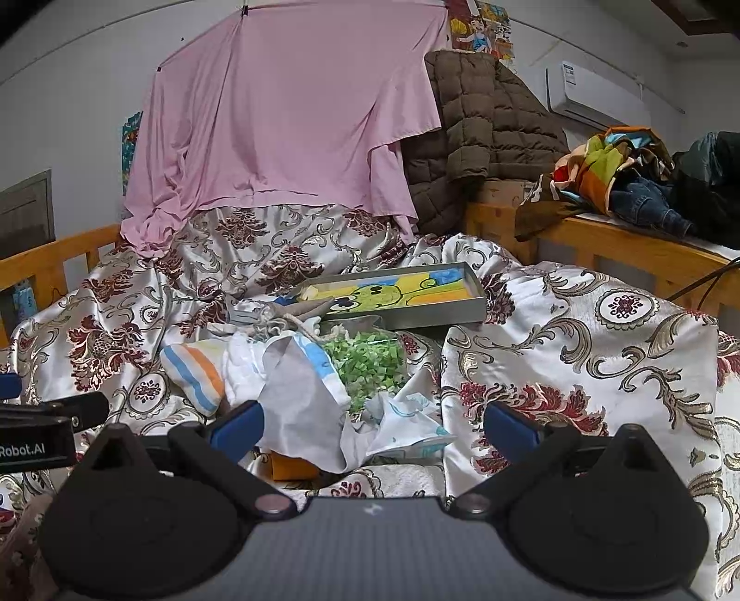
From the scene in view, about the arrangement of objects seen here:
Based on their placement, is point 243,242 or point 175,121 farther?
point 175,121

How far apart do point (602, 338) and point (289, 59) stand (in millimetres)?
1453

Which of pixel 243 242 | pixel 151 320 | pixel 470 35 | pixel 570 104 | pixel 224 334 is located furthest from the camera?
pixel 570 104

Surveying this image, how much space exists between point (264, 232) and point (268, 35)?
96.8 cm

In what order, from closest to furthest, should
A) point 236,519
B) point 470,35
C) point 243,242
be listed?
1. point 236,519
2. point 243,242
3. point 470,35

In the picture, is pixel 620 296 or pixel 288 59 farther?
pixel 288 59

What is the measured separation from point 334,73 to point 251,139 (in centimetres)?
43.7

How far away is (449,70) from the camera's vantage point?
855 millimetres

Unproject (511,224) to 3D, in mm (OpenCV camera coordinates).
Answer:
(325, -229, 749)

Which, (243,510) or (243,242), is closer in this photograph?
(243,510)

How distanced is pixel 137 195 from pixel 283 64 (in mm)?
800

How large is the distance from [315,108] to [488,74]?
0.679m

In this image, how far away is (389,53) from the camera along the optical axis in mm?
1128

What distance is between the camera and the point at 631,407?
0.825ft

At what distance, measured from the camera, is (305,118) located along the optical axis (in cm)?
116.0

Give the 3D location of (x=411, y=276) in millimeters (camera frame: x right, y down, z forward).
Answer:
(81, -96, 740)

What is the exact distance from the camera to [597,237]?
49.9 centimetres

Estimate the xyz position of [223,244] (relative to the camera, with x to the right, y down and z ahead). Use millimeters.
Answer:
(-411, -207, 854)

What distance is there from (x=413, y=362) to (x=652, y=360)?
0.300 m

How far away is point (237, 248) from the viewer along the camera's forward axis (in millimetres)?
866

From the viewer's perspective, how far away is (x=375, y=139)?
3.302 feet

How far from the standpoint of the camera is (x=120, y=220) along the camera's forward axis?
3.834 feet

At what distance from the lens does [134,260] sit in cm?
74.3
